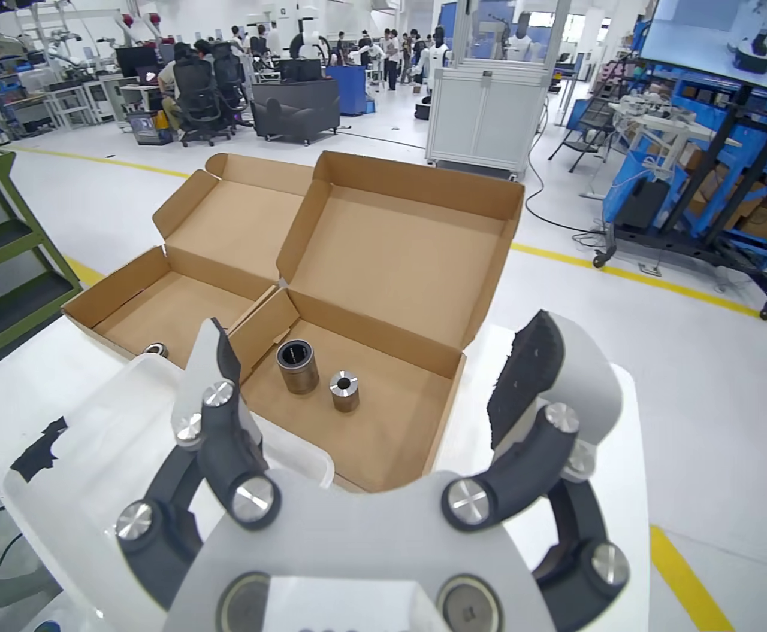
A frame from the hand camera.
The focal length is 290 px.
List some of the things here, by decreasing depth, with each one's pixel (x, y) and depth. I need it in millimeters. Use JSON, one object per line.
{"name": "blue cabinet", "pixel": [350, 80], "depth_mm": 3967}
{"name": "black office chair", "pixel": [202, 118], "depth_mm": 3319}
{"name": "black office chair", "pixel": [229, 71], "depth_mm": 3299}
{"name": "black office chair", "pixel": [595, 127], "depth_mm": 2791}
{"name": "white metal cabinet", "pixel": [484, 112], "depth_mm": 2386}
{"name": "open cardboard box", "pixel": [224, 231], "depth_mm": 578}
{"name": "metal cylinder", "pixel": [159, 348], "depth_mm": 451}
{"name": "open cardboard box", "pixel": [390, 269], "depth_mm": 446}
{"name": "metal cylinder", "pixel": [296, 362], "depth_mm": 408}
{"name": "metal cylinder", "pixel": [344, 385], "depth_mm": 389}

